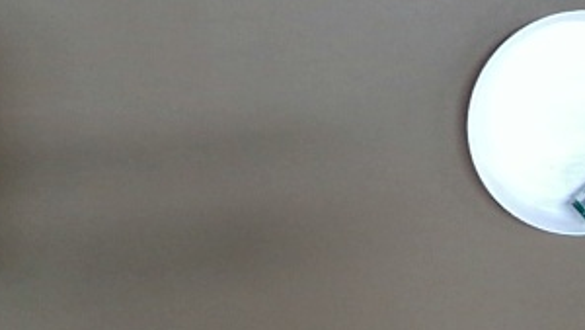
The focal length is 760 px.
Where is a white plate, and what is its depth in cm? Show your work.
Pixel: (582, 86)
Endpoints: (582, 12), (582, 235)
Apparent size = 235 − 12 = 223 px
Physical size ≈ 18.4 cm
Distance from the camera = focal length × physical size / apparent size = 760 × 18.4 / 223 = 62.7 cm
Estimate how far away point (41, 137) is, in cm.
64.9
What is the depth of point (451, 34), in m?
0.63
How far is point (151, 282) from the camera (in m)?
0.66
